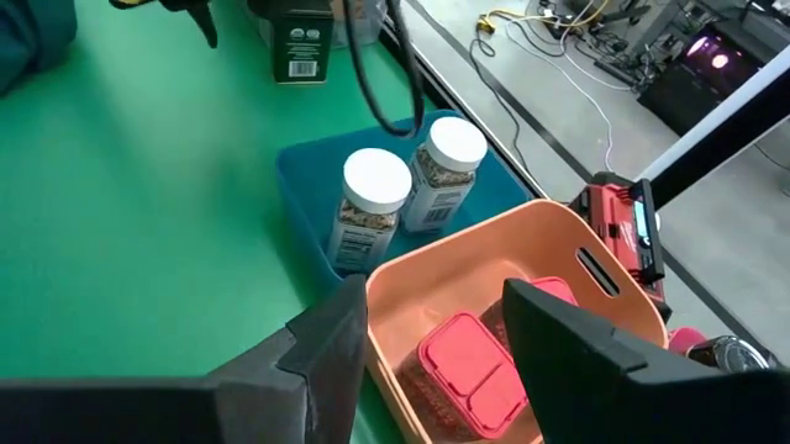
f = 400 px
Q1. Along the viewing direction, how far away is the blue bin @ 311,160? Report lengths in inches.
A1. 12.9

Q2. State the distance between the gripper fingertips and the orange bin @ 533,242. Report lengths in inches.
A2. 10.5

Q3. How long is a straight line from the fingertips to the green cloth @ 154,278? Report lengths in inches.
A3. 10.6

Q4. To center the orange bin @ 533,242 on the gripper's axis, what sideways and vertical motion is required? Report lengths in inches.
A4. 4.2 right / 3.3 down

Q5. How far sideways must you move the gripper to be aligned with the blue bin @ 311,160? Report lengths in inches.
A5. 3.3 left

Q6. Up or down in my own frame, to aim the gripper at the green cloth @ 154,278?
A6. down

